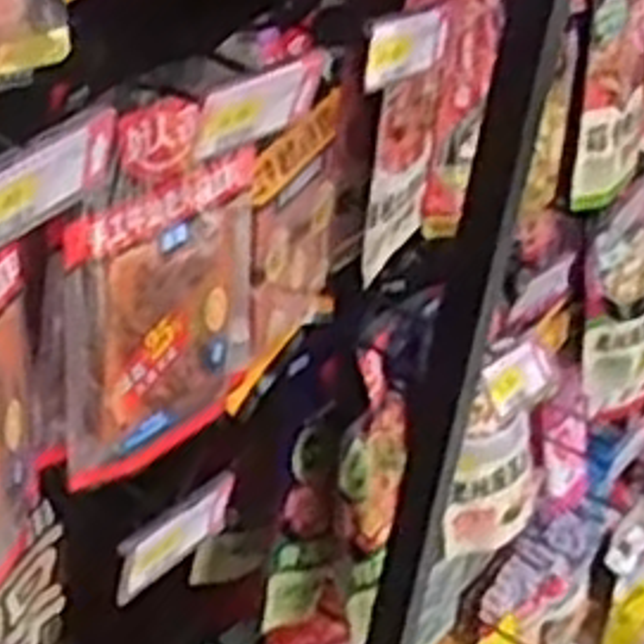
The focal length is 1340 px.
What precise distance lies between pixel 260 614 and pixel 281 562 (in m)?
0.062

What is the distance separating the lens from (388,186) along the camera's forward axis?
1.035m

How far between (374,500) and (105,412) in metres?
0.393

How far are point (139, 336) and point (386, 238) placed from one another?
33.1cm

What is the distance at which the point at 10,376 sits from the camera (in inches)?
27.73

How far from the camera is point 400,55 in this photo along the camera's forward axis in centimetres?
81.4

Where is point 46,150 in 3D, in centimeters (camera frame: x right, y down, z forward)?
(-11.8, -7.3, 56.1)

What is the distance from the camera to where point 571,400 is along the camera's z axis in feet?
5.084

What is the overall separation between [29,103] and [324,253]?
0.348 metres

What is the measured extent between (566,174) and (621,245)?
22.6 cm

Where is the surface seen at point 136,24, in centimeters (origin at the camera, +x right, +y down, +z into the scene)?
(-10.5, -16.9, 74.6)

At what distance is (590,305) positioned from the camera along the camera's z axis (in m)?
1.473

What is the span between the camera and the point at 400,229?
3.559ft

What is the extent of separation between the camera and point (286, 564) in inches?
44.93

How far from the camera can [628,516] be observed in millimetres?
2155

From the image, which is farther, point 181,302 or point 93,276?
point 181,302

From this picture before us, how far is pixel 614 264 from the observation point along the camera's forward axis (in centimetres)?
145.3

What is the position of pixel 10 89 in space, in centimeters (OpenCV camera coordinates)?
(-16.7, -12.5, 69.9)

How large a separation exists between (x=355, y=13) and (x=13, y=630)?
0.506m
